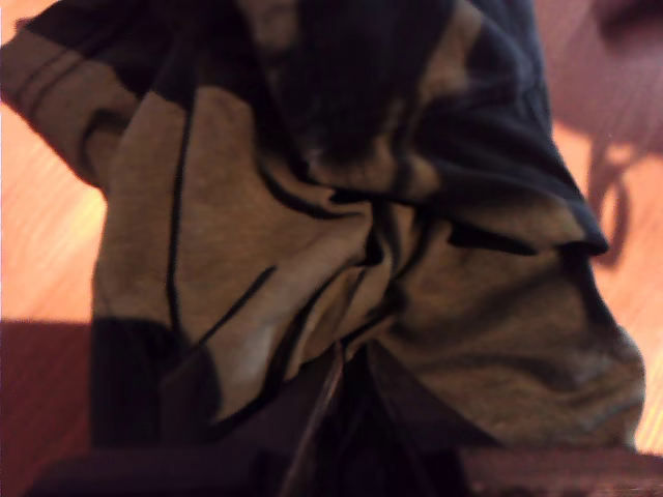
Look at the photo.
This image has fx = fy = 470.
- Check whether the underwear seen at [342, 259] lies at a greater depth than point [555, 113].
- no
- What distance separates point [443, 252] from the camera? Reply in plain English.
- From where the picture was taken, point [443, 252] is about 13.6 cm away.
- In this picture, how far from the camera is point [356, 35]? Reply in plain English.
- The distance from the camera to point [356, 35] is 12.0 cm.
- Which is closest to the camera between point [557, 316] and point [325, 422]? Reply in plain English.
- Of point [557, 316] and point [325, 422], the lower depth value goes to point [325, 422].
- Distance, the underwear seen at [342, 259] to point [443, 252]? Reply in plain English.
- Point [443, 252] lies at a distance from the underwear seen at [342, 259] of about 3.1 cm.
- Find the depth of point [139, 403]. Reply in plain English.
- The depth of point [139, 403] is 11.5 cm.
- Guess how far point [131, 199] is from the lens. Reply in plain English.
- The photo places point [131, 199] at a depth of 11.7 cm.
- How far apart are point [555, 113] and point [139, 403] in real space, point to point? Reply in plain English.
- The actual distance between point [555, 113] and point [139, 403] is close to 16.2 cm.
